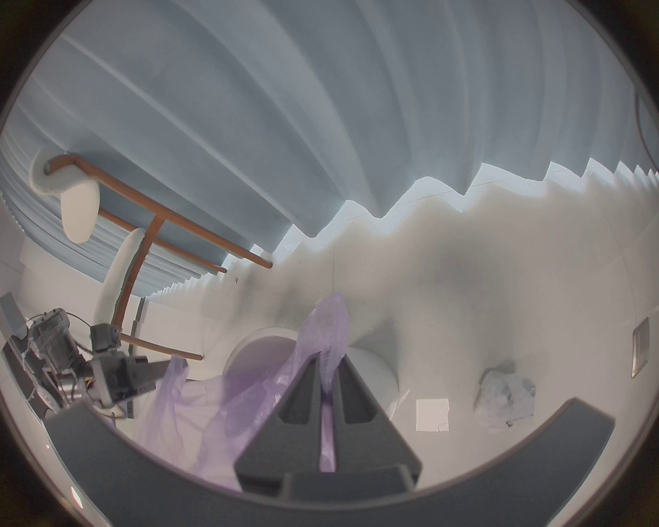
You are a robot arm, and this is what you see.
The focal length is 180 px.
Could you estimate how far the point at (372, 246) is from the camera?
Answer:
454 mm
Check whether the distance from the camera to the point at (315, 155) is below 900 mm. Return a boolean.
Answer:
true
What's the camera depth reading for the point at (406, 395)?
Answer:
280 mm
Which has the larger depth value, the point at (169, 236) or the point at (465, 328)?
Answer:
the point at (169, 236)
Between the point at (406, 395) and the point at (169, 236), what's the distance?
Answer:
906 mm
Say the depth of the point at (225, 208).
Answer:
427 mm
What's the z-distance of the point at (354, 229) from the camera?
Answer:
504 mm
how far is it the point at (354, 229) to the point at (315, 155)
Answer:
226 mm
